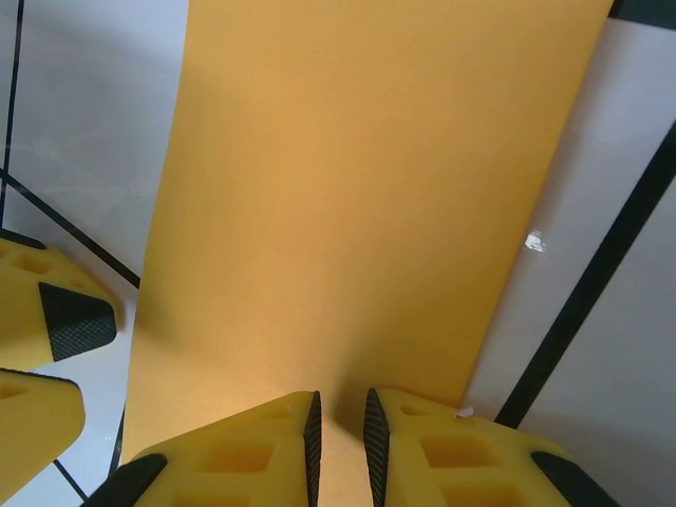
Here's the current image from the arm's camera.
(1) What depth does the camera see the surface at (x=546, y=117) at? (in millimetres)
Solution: ~70 mm
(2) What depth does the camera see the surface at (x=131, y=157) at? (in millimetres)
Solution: ~127 mm
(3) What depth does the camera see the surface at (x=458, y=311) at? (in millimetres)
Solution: ~82 mm
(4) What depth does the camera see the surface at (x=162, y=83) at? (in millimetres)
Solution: ~117 mm
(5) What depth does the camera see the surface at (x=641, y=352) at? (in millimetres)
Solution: ~67 mm
